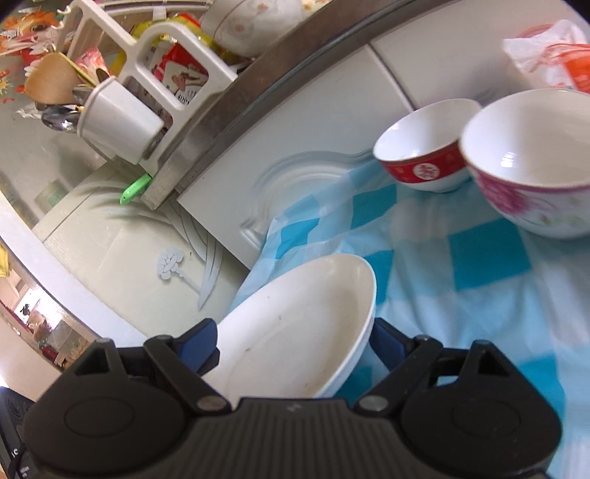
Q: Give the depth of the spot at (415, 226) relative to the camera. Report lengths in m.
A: 0.209 m
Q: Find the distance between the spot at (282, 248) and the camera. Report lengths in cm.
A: 33.3 cm
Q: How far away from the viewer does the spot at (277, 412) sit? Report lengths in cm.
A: 5.4 cm
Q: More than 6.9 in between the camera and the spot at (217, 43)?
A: yes
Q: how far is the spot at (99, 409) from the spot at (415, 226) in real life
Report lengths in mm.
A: 227 mm
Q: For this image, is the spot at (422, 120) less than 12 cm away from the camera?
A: no
